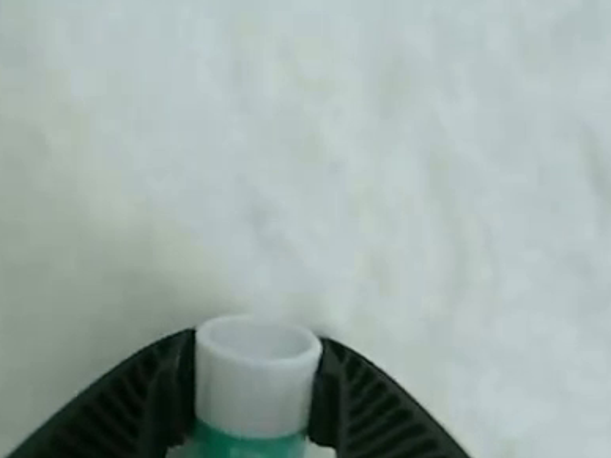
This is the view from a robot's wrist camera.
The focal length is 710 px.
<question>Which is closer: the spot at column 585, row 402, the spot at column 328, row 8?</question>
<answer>the spot at column 328, row 8</answer>
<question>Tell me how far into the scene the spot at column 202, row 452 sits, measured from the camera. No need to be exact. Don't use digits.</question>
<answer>twelve centimetres</answer>
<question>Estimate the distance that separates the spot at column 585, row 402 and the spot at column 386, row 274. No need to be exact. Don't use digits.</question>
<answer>six centimetres</answer>
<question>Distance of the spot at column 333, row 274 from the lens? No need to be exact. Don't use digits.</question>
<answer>fifteen centimetres</answer>
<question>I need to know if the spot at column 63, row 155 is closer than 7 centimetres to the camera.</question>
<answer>no</answer>
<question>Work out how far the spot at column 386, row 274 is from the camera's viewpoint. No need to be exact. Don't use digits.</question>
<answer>fifteen centimetres</answer>
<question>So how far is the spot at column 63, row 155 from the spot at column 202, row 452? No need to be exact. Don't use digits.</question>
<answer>six centimetres</answer>
